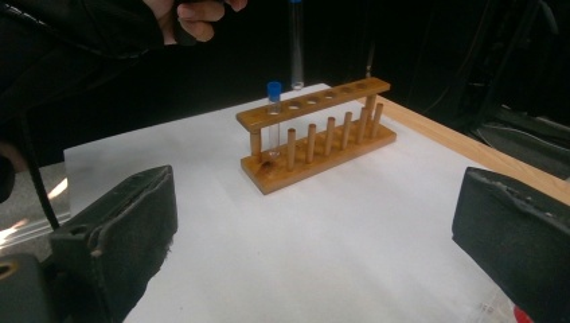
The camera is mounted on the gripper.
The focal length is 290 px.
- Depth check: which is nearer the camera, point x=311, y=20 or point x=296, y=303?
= point x=296, y=303
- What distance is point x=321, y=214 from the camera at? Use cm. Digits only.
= 33.9
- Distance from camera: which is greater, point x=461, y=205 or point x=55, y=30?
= point x=55, y=30
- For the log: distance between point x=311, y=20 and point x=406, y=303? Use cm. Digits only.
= 139.4
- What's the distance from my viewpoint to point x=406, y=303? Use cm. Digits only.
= 25.4
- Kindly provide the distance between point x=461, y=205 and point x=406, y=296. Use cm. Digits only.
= 21.3
